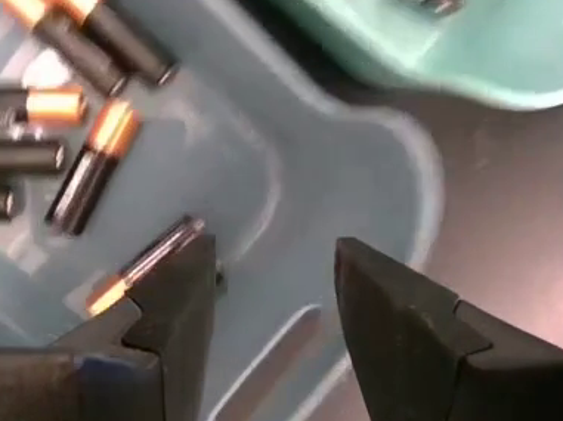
Prompt: If this photo were rotated 360 degrees, which side would the teal bin seen at (520, 53) be on, left or right?
(a) left (b) right
Response: b

Prompt: If the camera pans right, will the teal bin seen at (520, 53) drift toward the middle of the frame?
(a) no (b) yes
Response: b

